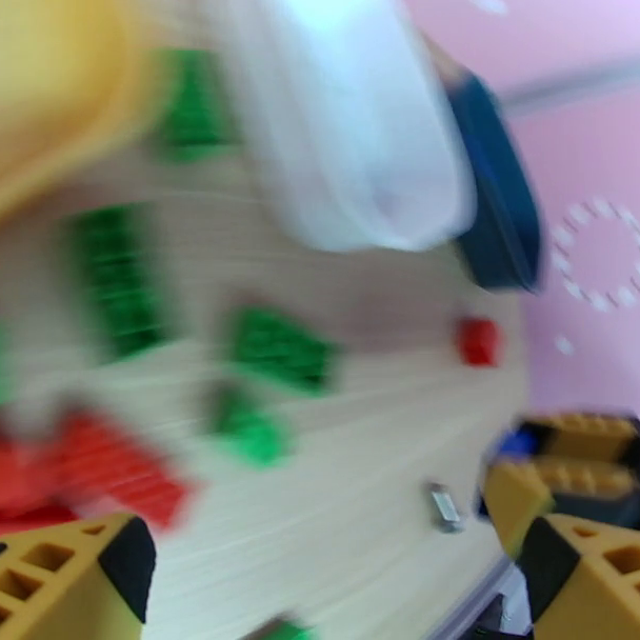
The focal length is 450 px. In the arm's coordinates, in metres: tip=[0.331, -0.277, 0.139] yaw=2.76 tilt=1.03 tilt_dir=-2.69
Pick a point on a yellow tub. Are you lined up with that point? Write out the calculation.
Yellow tub: pixel (4, 116)
Spot straight below the gripper: (138, 481)
Gap right in the image ~ -0.090 m
Gap up in the image ~ 0.149 m
Image right, in the arm's axes = (cos(yaw), sin(yaw)) = (cos(2.76), sin(2.76)) = (-0.928, 0.372)
Image up, in the arm's axes = (-sin(yaw), cos(yaw)) = (-0.372, -0.928)
Move = gap right * image right + gap up * image up = -0.090 * (-0.928, 0.372) + 0.149 * (-0.372, -0.928) = (0.028, -0.172) m
New position = tip + move = (0.331, -0.277) + (0.028, -0.172) = (0.359, -0.449) m
Length of the move = sqrt(0.028**2 + (-0.172)**2) = 0.174 m
Lined up (within 0.02 m)? 0.174 >= 0.02, so no
